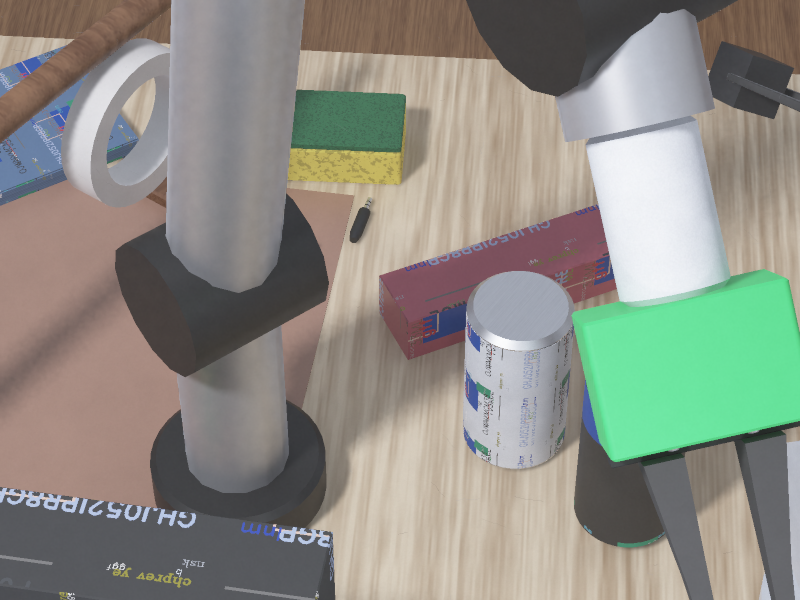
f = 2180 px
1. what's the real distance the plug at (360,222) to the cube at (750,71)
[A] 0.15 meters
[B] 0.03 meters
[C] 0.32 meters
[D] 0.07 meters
[C] 0.32 meters
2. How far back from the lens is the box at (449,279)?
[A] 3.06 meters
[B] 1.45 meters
[B] 1.45 meters
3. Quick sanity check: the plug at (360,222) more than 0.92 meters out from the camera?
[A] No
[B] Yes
[B] Yes
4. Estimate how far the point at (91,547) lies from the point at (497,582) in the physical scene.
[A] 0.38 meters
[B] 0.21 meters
[A] 0.38 meters
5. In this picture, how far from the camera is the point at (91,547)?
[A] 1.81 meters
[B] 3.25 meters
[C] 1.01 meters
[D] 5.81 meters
[C] 1.01 meters
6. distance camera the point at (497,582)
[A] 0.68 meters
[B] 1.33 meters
[B] 1.33 meters
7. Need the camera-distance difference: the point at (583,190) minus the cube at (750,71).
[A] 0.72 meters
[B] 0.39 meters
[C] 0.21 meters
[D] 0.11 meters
[C] 0.21 meters
